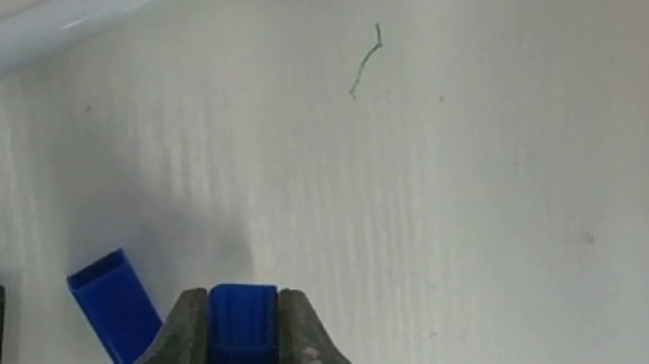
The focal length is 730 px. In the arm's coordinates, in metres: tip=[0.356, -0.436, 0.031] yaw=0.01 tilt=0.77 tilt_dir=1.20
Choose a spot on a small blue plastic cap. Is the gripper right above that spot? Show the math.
Small blue plastic cap: pixel (246, 327)
Where the gripper would land: (222, 287)
Gap right in the picture ≈ -0.010 m (measured in the arm's xy plane; from this camera angle, the point appears right of the landing spot)
Gap up in the picture ≈ 0.005 m (measured in the arm's xy plane; from this camera angle, the point appears below the landing spot)
Picture right, in the arm's axes = (cos(yaw), sin(yaw)) = (cos(0.01), sin(0.01)) = (1.000, 0.010)
Picture up, in the arm's axes = (-sin(yaw), cos(yaw)) = (-0.010, 1.000)
Move = gap right × picture right + gap up × picture up = -0.010 × (1.000, 0.010) + 0.005 × (-0.010, 1.000) = (-0.010, 0.005) m
New position = tip + move = (0.356, -0.436) + (-0.010, 0.005) = (0.346, -0.431) m
Length of the move = √((-0.010)² + 0.005²) = 0.011 m
Lined up (within 0.02 m)? 0.011 < 0.02, so yes
